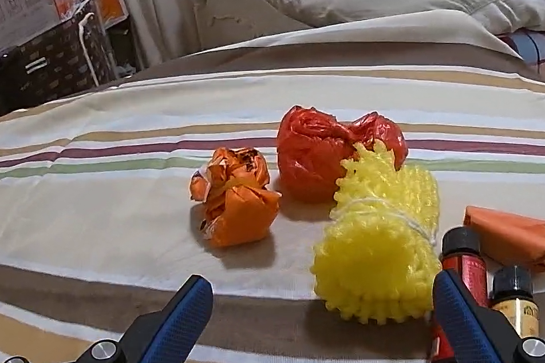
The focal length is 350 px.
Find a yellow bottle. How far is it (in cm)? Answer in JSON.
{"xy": [517, 305], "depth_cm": 12.4}
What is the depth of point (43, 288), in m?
0.16
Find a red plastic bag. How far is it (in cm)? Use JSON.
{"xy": [322, 152], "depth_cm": 18.3}
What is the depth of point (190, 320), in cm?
9.2
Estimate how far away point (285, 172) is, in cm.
18.9
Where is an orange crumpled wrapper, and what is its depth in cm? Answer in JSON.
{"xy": [237, 196], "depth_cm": 16.3}
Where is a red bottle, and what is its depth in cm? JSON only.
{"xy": [472, 271], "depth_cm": 14.0}
